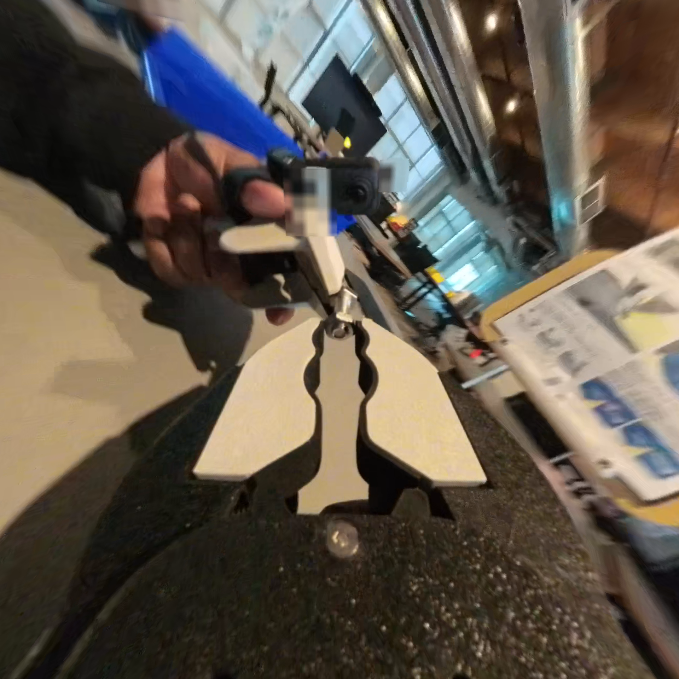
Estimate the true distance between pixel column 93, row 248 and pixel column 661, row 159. 206.8 in
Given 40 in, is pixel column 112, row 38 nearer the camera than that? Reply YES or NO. YES
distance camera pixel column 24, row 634 3.5 in
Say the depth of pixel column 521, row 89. 153.8 in
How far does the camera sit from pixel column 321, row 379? 11.8 in
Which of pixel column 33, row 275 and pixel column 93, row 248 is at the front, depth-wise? Pixel column 33, row 275
